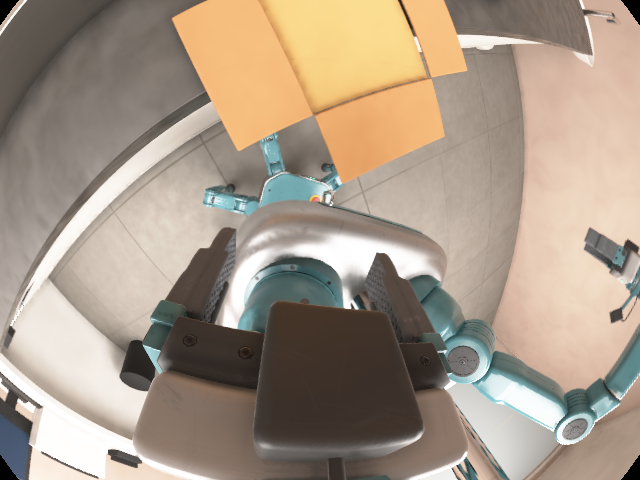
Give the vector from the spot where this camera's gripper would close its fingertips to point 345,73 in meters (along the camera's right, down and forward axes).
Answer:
(0.033, -0.160, 0.011)

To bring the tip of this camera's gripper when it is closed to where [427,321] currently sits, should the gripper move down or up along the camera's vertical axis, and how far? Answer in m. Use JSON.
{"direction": "down", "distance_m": 0.028}

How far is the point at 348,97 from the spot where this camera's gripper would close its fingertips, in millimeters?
146

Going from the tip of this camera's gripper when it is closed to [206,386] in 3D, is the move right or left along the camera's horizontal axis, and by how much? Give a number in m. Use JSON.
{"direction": "left", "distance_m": 0.019}

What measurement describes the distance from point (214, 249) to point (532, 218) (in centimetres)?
297.8

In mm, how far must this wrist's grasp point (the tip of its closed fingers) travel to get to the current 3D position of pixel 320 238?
175

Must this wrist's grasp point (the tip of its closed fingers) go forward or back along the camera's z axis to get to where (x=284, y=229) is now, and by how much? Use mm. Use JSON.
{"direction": "forward", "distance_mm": 156}

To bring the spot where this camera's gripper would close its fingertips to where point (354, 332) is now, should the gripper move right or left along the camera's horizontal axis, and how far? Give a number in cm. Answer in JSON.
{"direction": "right", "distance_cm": 1.8}

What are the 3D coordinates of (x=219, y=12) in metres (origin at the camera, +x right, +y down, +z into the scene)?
(-0.079, -0.179, 0.107)

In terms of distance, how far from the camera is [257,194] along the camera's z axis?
3.508ft

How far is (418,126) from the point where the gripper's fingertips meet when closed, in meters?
0.179

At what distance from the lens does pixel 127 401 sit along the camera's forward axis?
95.1cm

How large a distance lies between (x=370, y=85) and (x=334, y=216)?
196 mm

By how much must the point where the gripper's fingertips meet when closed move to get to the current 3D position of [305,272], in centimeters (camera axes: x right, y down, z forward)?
(-0.9, 3.2, 15.3)

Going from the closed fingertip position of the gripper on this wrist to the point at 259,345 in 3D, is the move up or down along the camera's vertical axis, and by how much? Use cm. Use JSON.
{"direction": "down", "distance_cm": 2.0}

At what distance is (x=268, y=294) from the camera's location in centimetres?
26.1

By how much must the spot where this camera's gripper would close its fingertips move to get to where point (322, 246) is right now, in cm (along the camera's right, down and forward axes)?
(1.4, -0.3, 17.8)

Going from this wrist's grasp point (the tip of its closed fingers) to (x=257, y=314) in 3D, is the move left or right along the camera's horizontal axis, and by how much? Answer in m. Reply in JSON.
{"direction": "left", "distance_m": 0.059}

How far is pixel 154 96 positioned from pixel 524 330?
14.405 feet

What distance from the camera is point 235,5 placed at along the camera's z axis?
107 mm
